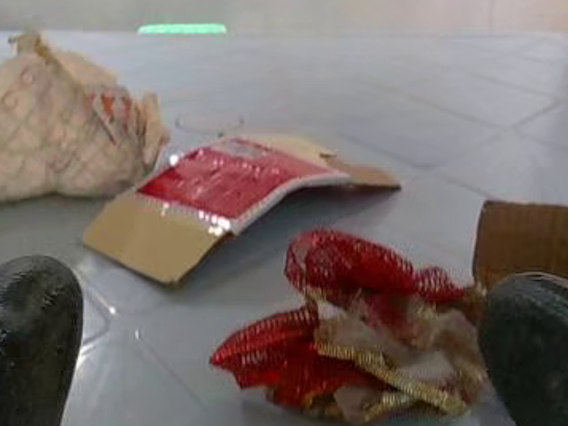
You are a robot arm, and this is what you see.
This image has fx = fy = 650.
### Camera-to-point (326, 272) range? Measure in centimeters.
20.1

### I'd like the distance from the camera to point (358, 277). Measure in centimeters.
20.2

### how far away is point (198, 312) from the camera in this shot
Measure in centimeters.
25.1

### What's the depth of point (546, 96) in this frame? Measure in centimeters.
56.7

